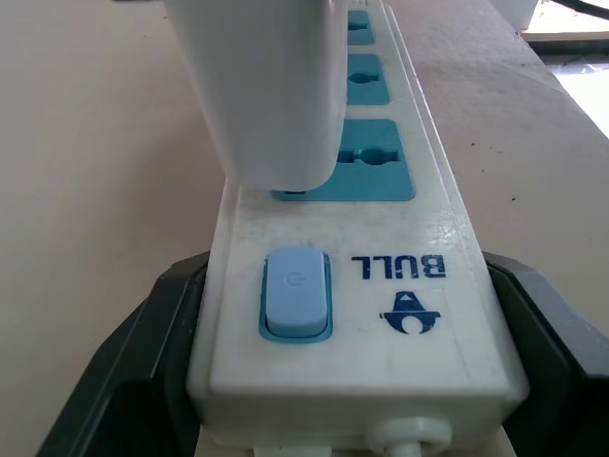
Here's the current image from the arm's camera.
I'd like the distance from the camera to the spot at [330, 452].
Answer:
0.083 m.
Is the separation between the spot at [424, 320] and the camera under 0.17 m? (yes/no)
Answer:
Yes.
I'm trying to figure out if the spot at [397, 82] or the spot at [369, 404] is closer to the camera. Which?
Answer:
The spot at [369, 404].
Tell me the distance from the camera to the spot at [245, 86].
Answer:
0.068 m.
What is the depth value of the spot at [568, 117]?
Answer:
0.180 m.
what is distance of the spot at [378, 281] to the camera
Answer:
0.079 m.
